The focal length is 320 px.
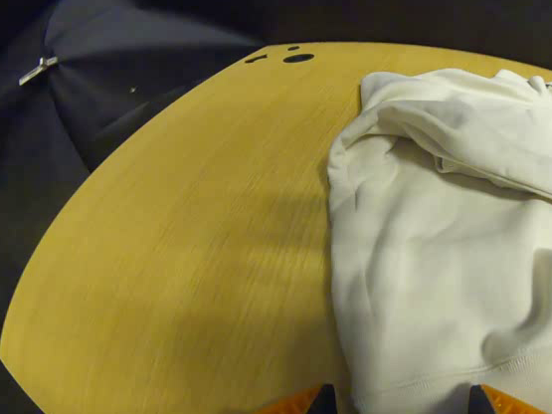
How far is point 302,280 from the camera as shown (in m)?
0.186

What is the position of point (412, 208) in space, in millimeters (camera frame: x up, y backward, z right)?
(0, -196, 89)

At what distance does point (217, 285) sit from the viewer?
0.202 metres

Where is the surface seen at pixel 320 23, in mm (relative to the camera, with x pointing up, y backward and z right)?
(424, -551, 41)

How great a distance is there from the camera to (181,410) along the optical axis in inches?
5.78

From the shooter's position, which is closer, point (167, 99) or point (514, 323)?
point (514, 323)

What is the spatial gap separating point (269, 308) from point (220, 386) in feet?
0.198

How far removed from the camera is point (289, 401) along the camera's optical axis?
0.368 feet

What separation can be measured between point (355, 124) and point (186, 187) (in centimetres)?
16.2

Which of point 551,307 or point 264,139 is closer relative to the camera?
point 551,307

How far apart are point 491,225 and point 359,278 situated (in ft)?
0.311

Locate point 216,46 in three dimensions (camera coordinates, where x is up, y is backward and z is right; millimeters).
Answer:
(415, -649, -180)

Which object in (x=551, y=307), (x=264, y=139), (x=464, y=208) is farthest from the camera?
(x=264, y=139)

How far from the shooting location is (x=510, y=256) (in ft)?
0.471

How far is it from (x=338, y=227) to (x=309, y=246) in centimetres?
2.3

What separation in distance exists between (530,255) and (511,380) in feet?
0.289

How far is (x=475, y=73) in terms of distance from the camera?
0.395 metres

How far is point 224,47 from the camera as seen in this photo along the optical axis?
2.147ft

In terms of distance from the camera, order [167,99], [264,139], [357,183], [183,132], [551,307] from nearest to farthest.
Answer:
1. [551,307]
2. [357,183]
3. [264,139]
4. [183,132]
5. [167,99]

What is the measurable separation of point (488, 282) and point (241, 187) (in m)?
0.205

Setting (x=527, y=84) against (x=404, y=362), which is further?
(x=527, y=84)

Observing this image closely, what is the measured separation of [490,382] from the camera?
10.0 cm

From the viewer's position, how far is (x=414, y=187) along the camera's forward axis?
211 millimetres
